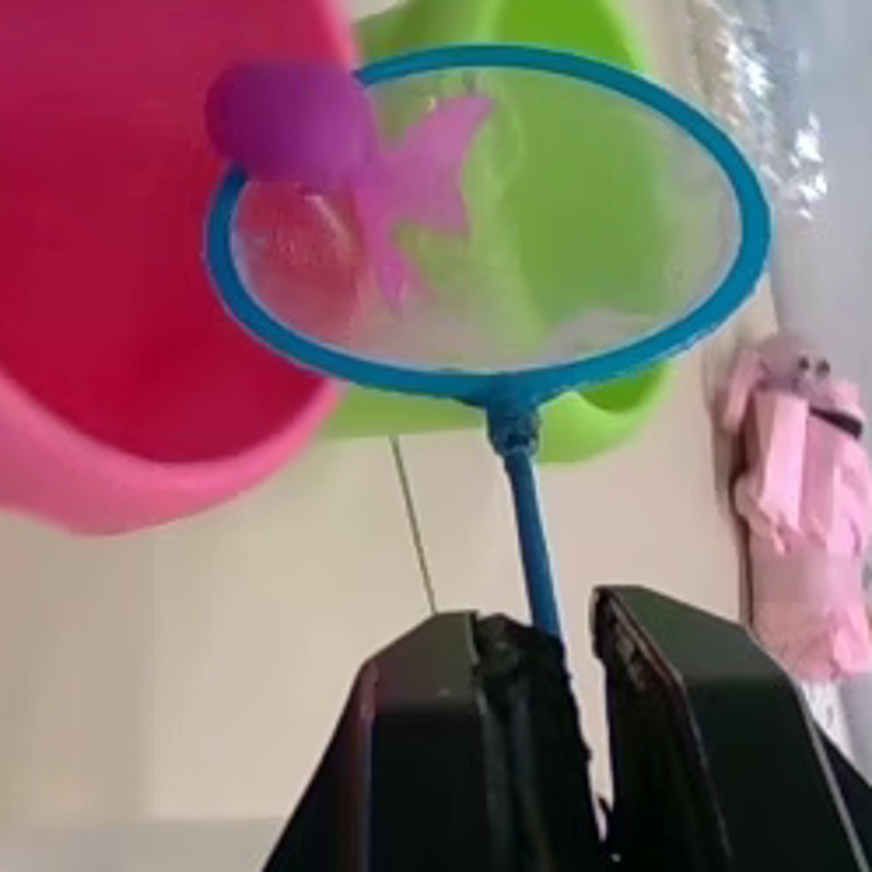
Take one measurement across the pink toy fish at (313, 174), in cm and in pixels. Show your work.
True span: about 3.4 cm
Endpoints: (224, 155), (467, 208)
Span in the image = sqrt((467 - 224)^2 + (208 - 155)^2) = 249 px
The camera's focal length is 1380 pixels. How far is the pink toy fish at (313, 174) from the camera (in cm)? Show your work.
Depth = focal length * true span / span in the image = 1380 * 3.4 / 249 = 18.8 cm
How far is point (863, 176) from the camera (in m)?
0.667
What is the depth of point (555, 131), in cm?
19.8
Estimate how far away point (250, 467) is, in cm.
18.8
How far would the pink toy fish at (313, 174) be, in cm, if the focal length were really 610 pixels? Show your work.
Depth = focal length * true span / span in the image = 610 * 3.4 / 249 = 8.3 cm
